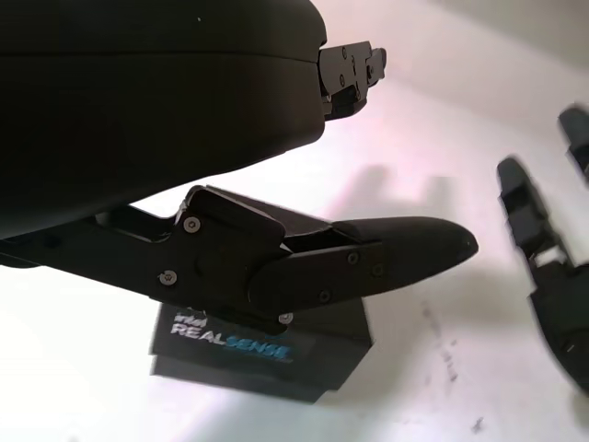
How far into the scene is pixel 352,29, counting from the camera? That's 65.3 centimeters.
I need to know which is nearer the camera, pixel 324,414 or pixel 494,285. I'd say pixel 324,414.
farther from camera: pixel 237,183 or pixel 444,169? Pixel 444,169, it's more distant.
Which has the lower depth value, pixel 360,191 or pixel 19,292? pixel 19,292
